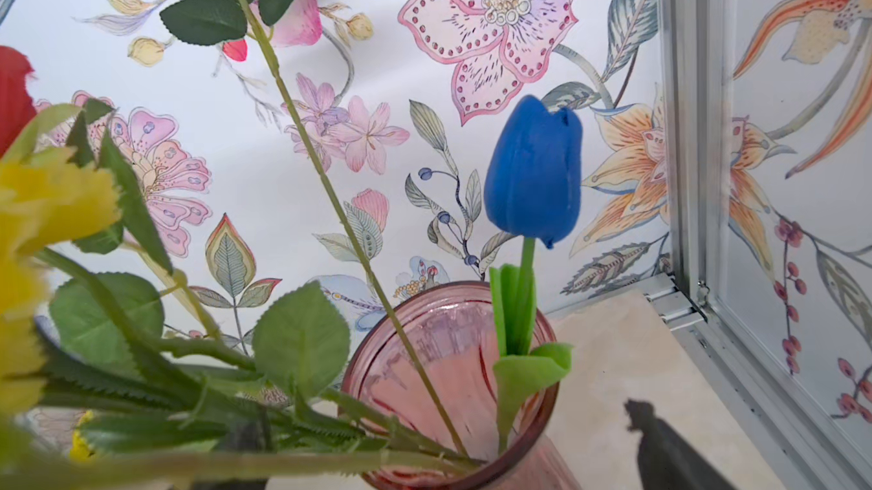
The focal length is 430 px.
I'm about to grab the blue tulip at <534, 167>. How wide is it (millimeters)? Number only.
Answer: 30
